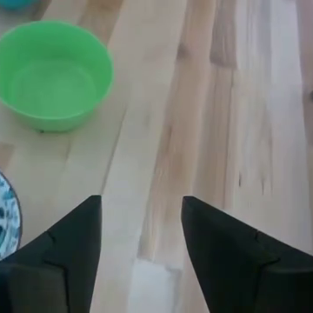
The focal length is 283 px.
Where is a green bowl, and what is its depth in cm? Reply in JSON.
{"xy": [50, 74], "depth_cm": 31.5}
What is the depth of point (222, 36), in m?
0.39
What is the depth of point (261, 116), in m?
0.34
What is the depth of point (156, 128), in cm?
31.1
